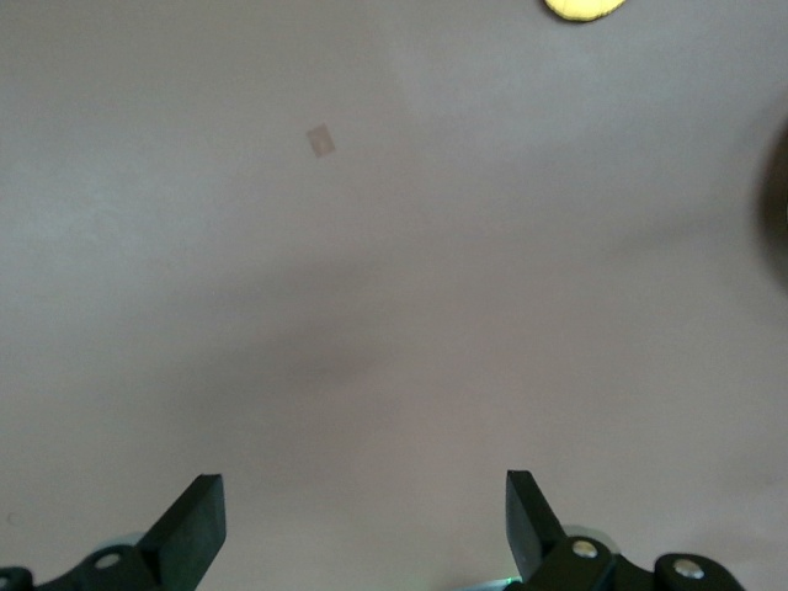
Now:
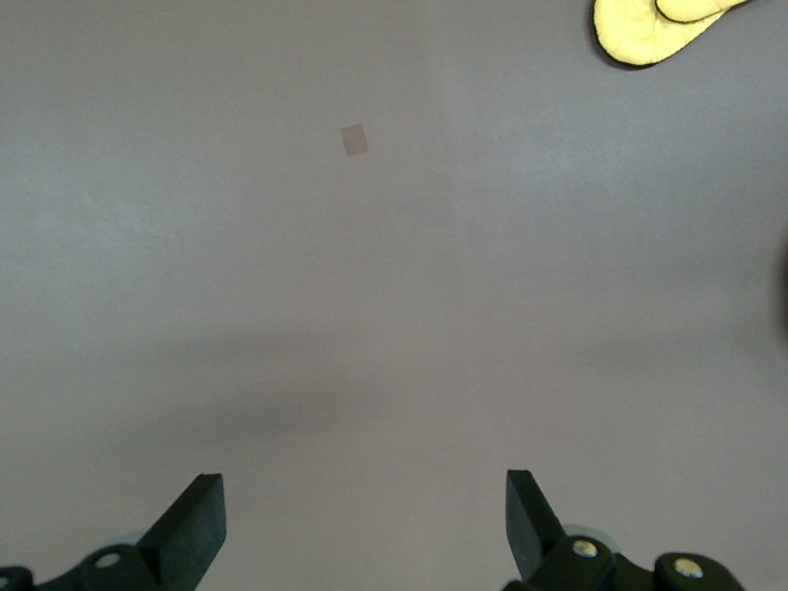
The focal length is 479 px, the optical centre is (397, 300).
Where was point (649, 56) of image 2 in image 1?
[599, 7]
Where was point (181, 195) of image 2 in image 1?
[172, 218]
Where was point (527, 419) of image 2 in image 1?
[523, 375]
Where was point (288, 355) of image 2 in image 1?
[296, 347]
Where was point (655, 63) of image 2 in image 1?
[606, 14]
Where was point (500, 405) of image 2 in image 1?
[496, 366]
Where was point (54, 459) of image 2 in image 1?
[116, 461]
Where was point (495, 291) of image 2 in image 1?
[476, 263]
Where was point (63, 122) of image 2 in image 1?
[53, 168]
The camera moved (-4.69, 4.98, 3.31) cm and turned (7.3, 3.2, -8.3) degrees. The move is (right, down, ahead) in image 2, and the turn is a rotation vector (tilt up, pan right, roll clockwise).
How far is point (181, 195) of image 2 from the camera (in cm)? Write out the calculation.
Match in image 1: (172, 218)
Lens distortion: small
With the camera's turn undone = (172, 218) rotated by (-7.3, -3.2, 8.3) degrees = (153, 245)
Parallax in y = 245 − 195 = 50 px
Pixels from centre = 245 − 300 = -55 px
Depth = (focal length × move down − pixels from centre × move ahead) / parallax = (479 × 4.98 − (-55) × 3.31) / 50 = (2385.42 − (-182.05)) / 50 = 2567.47 / 50 = 51.3 cm
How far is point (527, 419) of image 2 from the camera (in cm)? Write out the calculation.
Match in image 1: (523, 375)
Lens distortion: small
With the camera's turn undone = (523, 375) rotated by (-7.3, -3.2, 8.3) degrees = (481, 454)
Parallax in x = 481 − 527 = -46 px
Pixels from centre = 481 − 397 = 84 px
Depth = (focal length × move right − pixels from centre × move ahead) / parallax = (479 × (-4.69) − 84 × 3.31) / (-46) = (-2246.51 − 278.04) / (-46) = -2524.55 / (-46) = 54.9 cm
